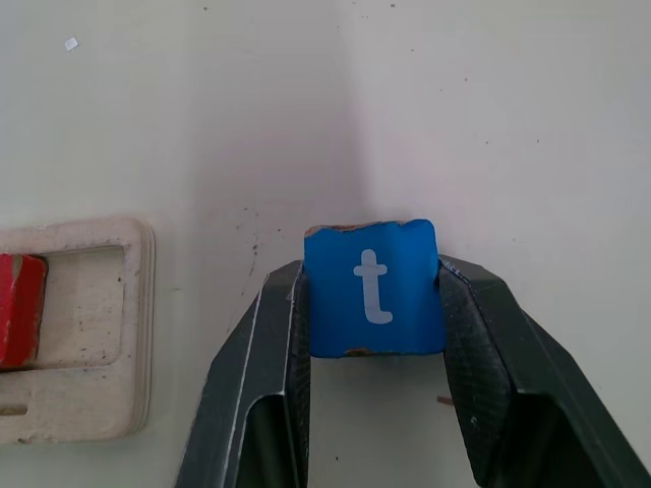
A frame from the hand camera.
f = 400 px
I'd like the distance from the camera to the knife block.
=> I don't see a knife block.
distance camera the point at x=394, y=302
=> around 3.5 inches
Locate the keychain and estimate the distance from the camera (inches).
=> I can't find the keychain in this picture.
